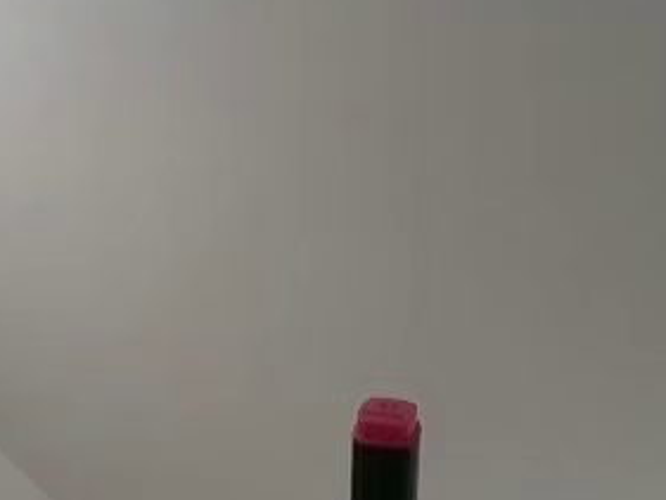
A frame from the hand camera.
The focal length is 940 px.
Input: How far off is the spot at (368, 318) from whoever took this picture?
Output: About 0.589 m.
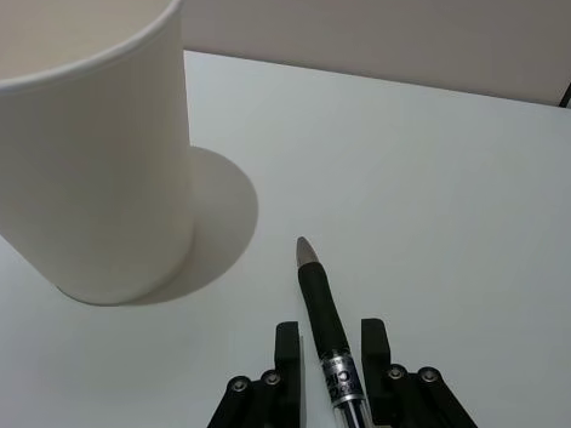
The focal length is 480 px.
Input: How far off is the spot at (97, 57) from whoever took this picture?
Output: About 0.119 m.
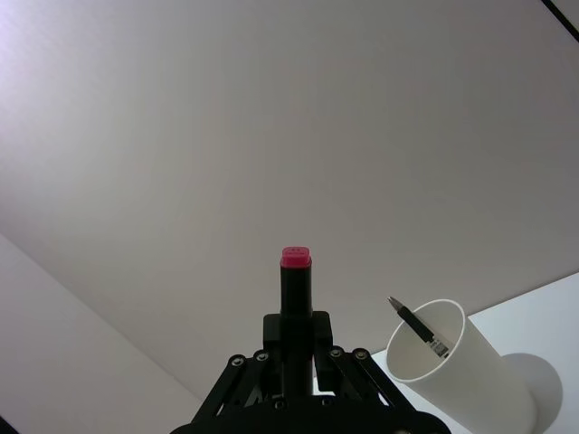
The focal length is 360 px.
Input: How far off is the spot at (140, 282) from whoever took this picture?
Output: About 0.714 m.
